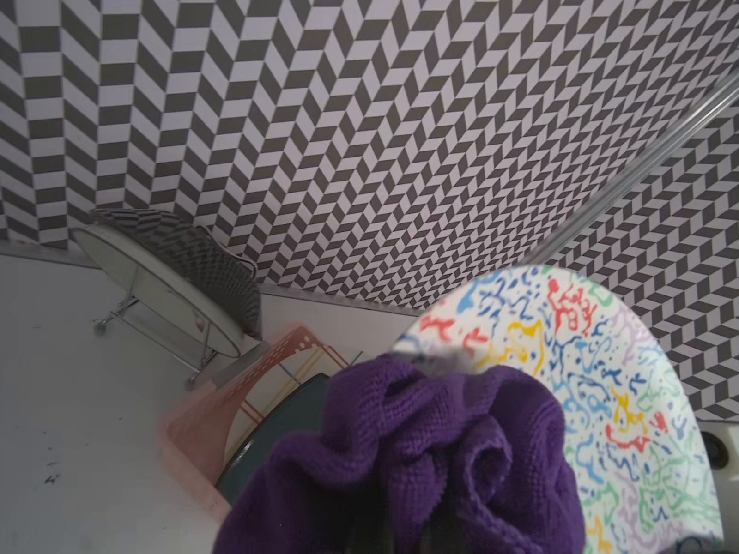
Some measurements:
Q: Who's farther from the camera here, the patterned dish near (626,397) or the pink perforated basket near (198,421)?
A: pink perforated basket
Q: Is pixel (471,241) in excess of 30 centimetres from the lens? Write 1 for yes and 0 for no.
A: 1
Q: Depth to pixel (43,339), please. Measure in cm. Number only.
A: 35.5
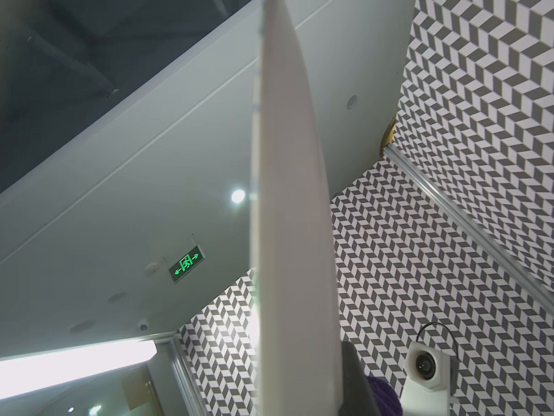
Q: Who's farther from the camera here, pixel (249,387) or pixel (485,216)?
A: pixel (249,387)
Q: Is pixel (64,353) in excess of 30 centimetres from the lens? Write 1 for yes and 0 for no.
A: 1
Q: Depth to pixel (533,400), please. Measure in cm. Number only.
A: 49.5
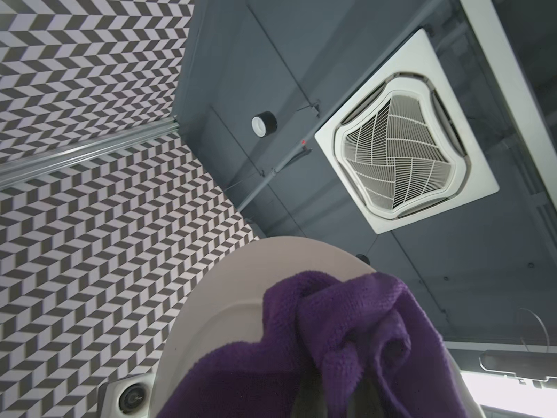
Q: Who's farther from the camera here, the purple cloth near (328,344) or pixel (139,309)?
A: pixel (139,309)
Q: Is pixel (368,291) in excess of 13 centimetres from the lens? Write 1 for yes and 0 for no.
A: 0
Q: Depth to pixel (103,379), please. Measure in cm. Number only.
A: 55.7
